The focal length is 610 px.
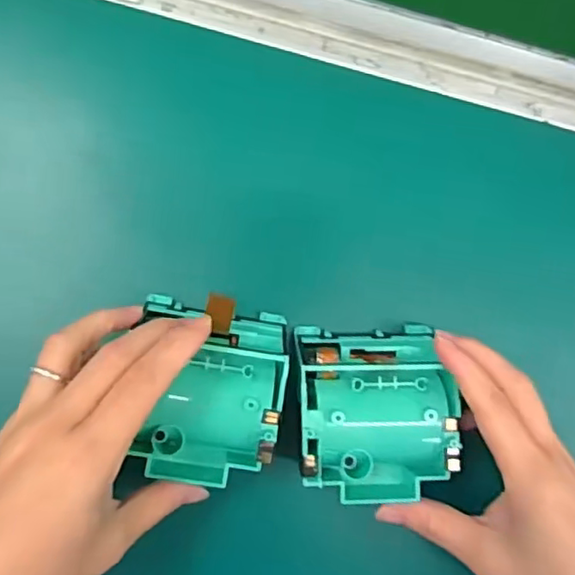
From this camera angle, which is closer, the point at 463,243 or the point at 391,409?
the point at 391,409

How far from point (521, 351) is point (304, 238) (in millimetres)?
328

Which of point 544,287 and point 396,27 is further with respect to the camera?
point 544,287

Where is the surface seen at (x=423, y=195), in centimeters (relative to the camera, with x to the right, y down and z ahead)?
(18.5, -12.5, 83.1)

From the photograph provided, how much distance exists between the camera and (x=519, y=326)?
0.807 metres

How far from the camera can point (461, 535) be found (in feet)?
0.893

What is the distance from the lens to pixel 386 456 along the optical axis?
0.285m

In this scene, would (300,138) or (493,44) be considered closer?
(493,44)

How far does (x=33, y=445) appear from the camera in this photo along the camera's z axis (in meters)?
0.226

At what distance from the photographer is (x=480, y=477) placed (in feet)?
0.921

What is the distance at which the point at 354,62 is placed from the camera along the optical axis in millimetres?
330

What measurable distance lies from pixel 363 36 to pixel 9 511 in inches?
11.10

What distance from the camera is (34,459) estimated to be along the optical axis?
22.3 centimetres

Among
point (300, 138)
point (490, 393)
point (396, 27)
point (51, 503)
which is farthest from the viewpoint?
point (300, 138)

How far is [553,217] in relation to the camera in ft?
2.503

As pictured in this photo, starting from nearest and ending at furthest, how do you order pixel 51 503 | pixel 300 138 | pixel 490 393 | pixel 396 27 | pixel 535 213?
pixel 51 503, pixel 490 393, pixel 396 27, pixel 535 213, pixel 300 138

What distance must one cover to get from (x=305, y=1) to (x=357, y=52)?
0.039 meters

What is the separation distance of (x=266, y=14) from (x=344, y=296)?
1.886ft

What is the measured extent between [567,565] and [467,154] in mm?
634

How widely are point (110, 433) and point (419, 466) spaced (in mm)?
142

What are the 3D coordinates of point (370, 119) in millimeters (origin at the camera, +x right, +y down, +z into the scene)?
(114, -231, 834)

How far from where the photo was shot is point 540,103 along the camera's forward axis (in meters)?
0.337

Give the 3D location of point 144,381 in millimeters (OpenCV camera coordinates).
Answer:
(-55, 36, 236)
